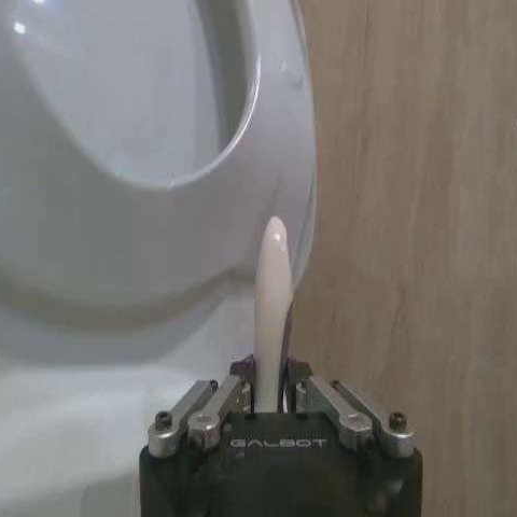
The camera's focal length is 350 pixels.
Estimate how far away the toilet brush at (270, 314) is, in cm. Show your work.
Actual size ≈ 1.9 cm
Edges: (254, 314), (287, 314)
Size in pixels = 287 - 254 = 33 px
Depth = focal length * actual size / size in pixels = 350 * 1.9 / 33 = 20.2 cm
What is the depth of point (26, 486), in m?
0.190
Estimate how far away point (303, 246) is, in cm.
36.1
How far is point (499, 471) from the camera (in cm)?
49.8
